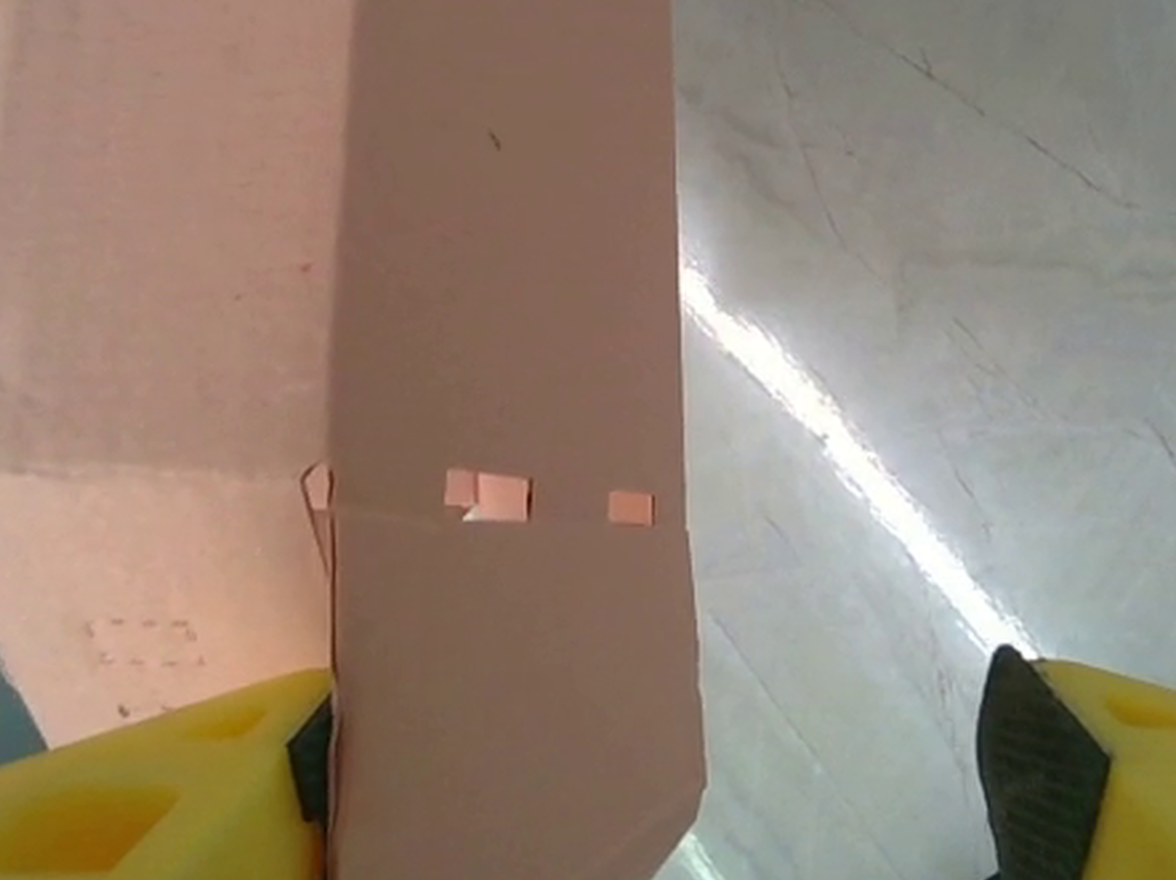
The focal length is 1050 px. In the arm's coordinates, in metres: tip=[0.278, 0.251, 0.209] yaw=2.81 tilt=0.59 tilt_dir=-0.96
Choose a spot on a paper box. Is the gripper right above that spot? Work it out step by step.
Paper box: at (312, 195)
Where the gripper would land: (1048, 373)
Error right in the picture ~ -0.027 m
Error up in the picture ~ 0.047 m
Picture right, in the arm's axes = (cos(yaw), sin(yaw)) = (cos(2.81), sin(2.81)) = (-0.946, 0.326)
Picture up, in the arm's axes = (-sin(yaw), cos(yaw)) = (-0.326, -0.946)
Move = error right * picture right + error up * picture up = -0.027 * (-0.946, 0.326) + 0.047 * (-0.326, -0.946) = (0.010, -0.053) m
Goal = tip + move = (0.278, 0.251) + (0.010, -0.053) = (0.288, 0.198) m
Distance to move = sqrt(0.010**2 + (-0.053)**2) = 0.054 m
Lined up (within 0.02 m)? 0.054 >= 0.02, so no
